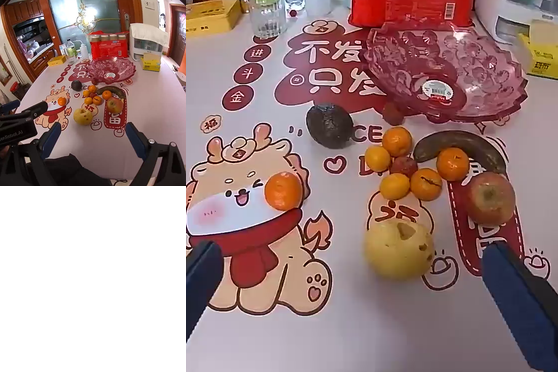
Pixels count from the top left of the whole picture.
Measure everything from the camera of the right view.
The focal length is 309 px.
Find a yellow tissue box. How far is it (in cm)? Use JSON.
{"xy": [551, 51], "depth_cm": 51.9}
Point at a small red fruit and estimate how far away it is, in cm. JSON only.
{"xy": [403, 165], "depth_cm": 37.9}
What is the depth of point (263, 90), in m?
0.503
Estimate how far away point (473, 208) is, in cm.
33.0
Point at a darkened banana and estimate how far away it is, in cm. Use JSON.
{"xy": [460, 145], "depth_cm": 40.0}
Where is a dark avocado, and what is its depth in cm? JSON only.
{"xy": [329, 125], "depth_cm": 38.9}
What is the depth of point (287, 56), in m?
0.565
